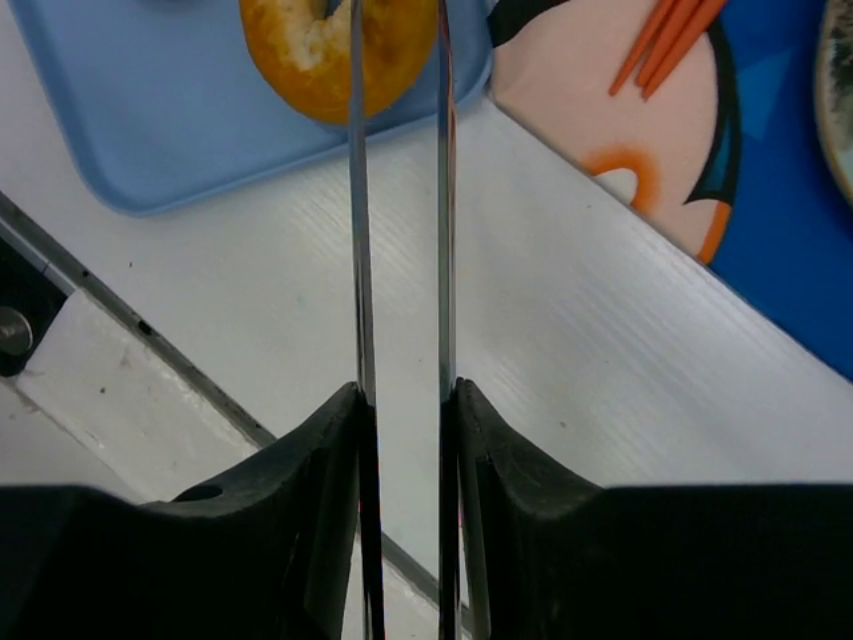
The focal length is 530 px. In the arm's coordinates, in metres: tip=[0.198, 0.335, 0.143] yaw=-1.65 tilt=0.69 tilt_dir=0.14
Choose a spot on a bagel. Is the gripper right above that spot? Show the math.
Bagel: pixel (297, 46)
Going straight down, the gripper lands at: (462, 315)
Error right in the image ≈ -0.057 m
Error up in the image ≈ 0.115 m
Image right, in the arm's axes = (cos(yaw), sin(yaw)) = (cos(-1.65), sin(-1.65)) = (-0.079, -0.997)
Image up, in the arm's axes = (-sin(yaw), cos(yaw)) = (0.997, -0.079)
Move = error right × image right + error up × image up = -0.057 × (-0.079, -0.997) + 0.115 × (0.997, -0.079) = (0.119, 0.048) m
New position = tip + move = (0.198, 0.335) + (0.119, 0.048) = (0.317, 0.383) m
Length of the move = √(0.119² + 0.048²) = 0.128 m
Lined up (within 0.02 m)? 0.128 ≥ 0.02, so no
